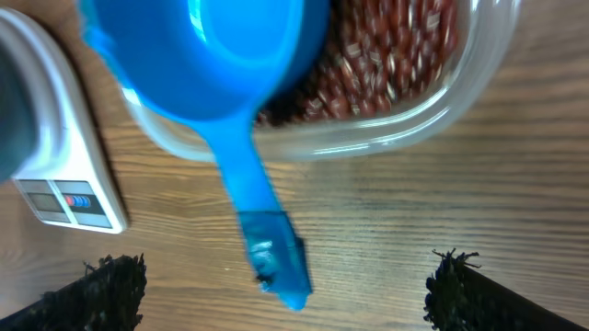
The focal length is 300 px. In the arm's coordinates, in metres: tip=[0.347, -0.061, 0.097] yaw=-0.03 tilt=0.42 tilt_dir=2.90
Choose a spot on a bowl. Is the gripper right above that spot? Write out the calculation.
Bowl: at (309, 142)
Going straight down, the gripper lands at: (360, 168)
Gap right in the picture ≈ -0.010 m
Gap up in the picture ≈ 0.032 m
Picture right, in the arm's axes = (cos(yaw), sin(yaw)) = (cos(-0.03), sin(-0.03)) = (1.000, -0.030)
Picture up, in the arm's axes = (-sin(yaw), cos(yaw)) = (0.030, 1.000)
Move = gap right × picture right + gap up × picture up = -0.010 × (1.000, -0.030) + 0.032 × (0.030, 1.000) = (-0.009, 0.032) m
Target = tip + move = (0.347, -0.061) + (-0.009, 0.032) = (0.338, -0.029) m
Distance to move = √((-0.009)² + 0.032²) = 0.033 m
Lined up (within 0.02 m)? 0.033 ≥ 0.02, so no
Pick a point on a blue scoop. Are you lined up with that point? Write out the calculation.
Blue scoop: at (205, 55)
Going straight down, the gripper lands at: (360, 168)
Gap right in the picture ≈ -0.071 m
Gap up in the picture ≈ 0.066 m
Picture right, in the arm's axes = (cos(yaw), sin(yaw)) = (cos(-0.03), sin(-0.03)) = (1.000, -0.030)
Picture up, in the arm's axes = (-sin(yaw), cos(yaw)) = (0.030, 1.000)
Move = gap right × picture right + gap up × picture up = -0.071 × (1.000, -0.030) + 0.066 × (0.030, 1.000) = (-0.069, 0.068) m
Target = tip + move = (0.347, -0.061) + (-0.069, 0.068) = (0.278, 0.007) m
Distance to move = √((-0.069)² + 0.068²) = 0.097 m
Lined up (within 0.02 m)? 0.097 ≥ 0.02, so no
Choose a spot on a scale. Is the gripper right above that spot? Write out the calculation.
Scale: at (64, 183)
Going straight down, the gripper lands at: (360, 168)
Gap right in the picture ≈ -0.288 m
Gap up in the picture ≈ -0.055 m
Picture right, in the arm's axes = (cos(yaw), sin(yaw)) = (cos(-0.03), sin(-0.03)) = (1.000, -0.030)
Picture up, in the arm's axes = (-sin(yaw), cos(yaw)) = (0.030, 1.000)
Move = gap right × picture right + gap up × picture up = -0.288 × (1.000, -0.030) + (-0.055) × (0.030, 1.000) = (-0.290, -0.046) m
Target = tip + move = (0.347, -0.061) + (-0.290, -0.046) = (0.057, -0.107) m
Distance to move = √((-0.290)² + (-0.046)²) = 0.294 m
Lined up (within 0.02 m)? 0.294 ≥ 0.02, so no
